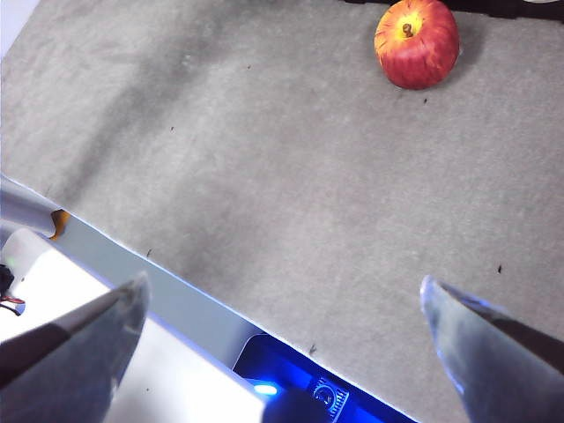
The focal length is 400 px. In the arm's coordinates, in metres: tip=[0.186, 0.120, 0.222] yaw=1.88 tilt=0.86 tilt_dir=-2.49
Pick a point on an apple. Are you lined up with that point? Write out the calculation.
Apple: at (416, 37)
Going straight down, the gripper lands at: (385, 347)
Gap right in the image ≈ 0.058 m
Gap up in the image ≈ 0.233 m
Image right, in the arm's axes = (cos(yaw), sin(yaw)) = (cos(1.88), sin(1.88)) = (-0.304, 0.953)
Image up, in the arm's axes = (-sin(yaw), cos(yaw)) = (-0.953, -0.304)
Move = gap right × image right + gap up × image up = 0.058 × (-0.304, 0.953) + 0.233 × (-0.953, -0.304) = (-0.240, -0.016) m
Goal = tip + move = (0.186, 0.120) + (-0.240, -0.016) = (-0.054, 0.104) m
Distance to move = √((-0.240)² + (-0.016)²) = 0.241 m
Lined up (within 0.02 m)? 0.241 ≥ 0.02, so no
